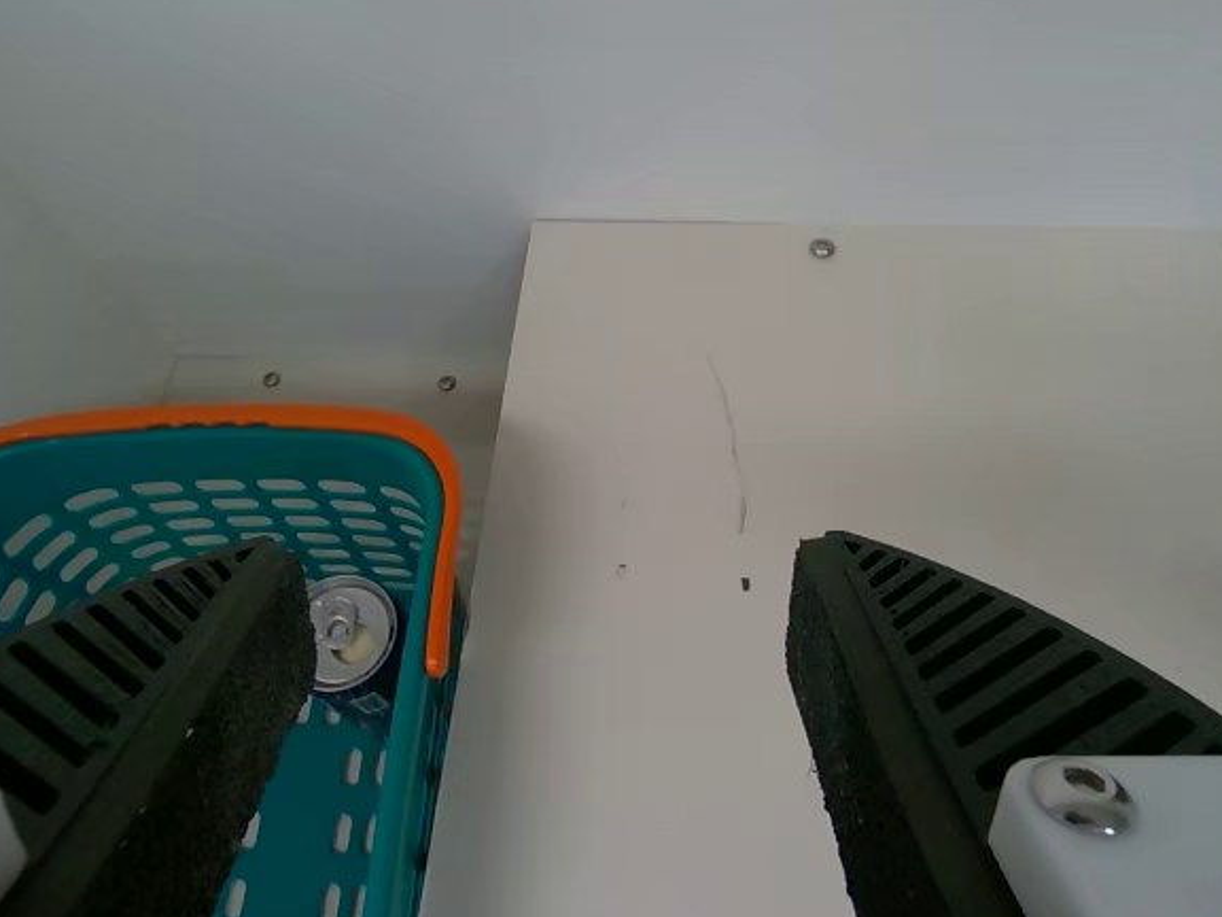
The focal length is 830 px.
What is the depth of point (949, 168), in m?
0.435
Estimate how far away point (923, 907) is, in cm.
7.0
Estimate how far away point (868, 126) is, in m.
0.417
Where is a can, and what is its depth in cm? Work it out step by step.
Pixel: (353, 631)
Edges: (353, 578), (353, 718)
Apparent size = 718 − 578 = 140 px
Physical size ≈ 6.7 cm
Distance = focal length × physical size / apparent size = 830 × 6.7 / 140 = 39.7 cm
